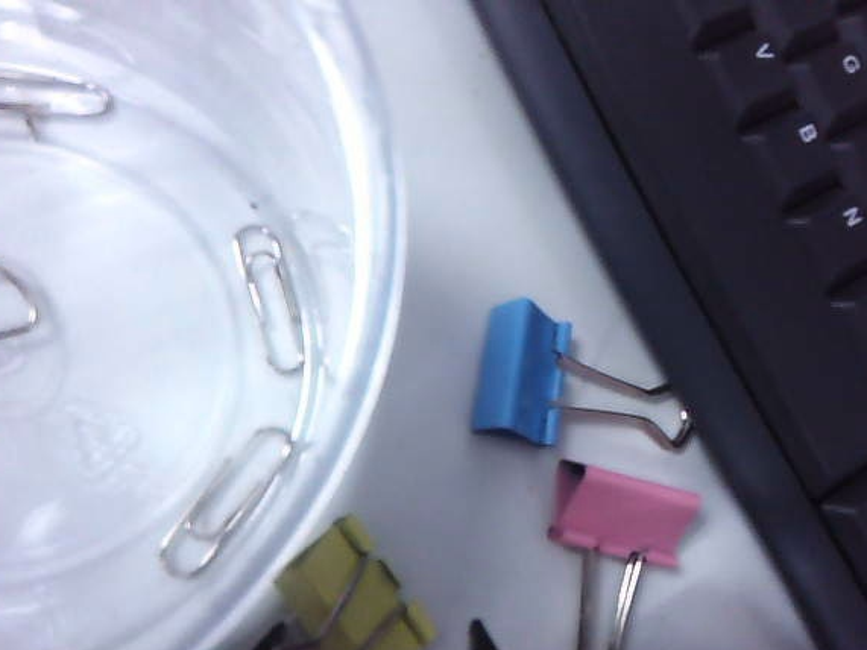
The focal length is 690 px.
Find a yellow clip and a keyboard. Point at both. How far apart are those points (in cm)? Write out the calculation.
Yellow clip: pixel (354, 609), depth ≈ 11.1 cm
Keyboard: pixel (776, 228), depth ≈ 13.8 cm
Difference in the image plane ≈ 10.4 cm
Depth difference = 13.8 − 11.1 = 2.7 cm
Total distance = √(difference in the image plane² + depth difference²) = √(10.4² + 2.7²) = 10.7 cm
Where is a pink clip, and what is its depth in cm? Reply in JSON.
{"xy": [624, 518], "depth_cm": 13.2}
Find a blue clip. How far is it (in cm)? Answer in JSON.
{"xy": [521, 389], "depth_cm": 12.8}
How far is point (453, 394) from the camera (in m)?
0.133
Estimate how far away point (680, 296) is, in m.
0.137
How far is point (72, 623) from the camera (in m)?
0.105
